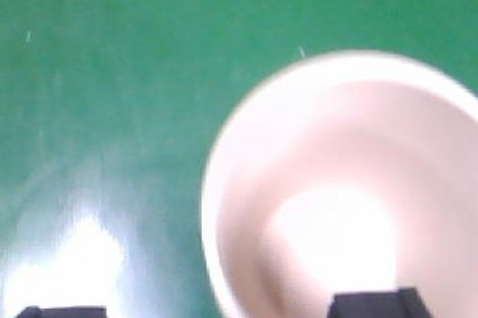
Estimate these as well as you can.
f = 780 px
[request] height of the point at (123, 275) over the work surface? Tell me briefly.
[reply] Its height is 0.0 inches.
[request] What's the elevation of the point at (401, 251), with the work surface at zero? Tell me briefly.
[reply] It's 1.4 inches up.
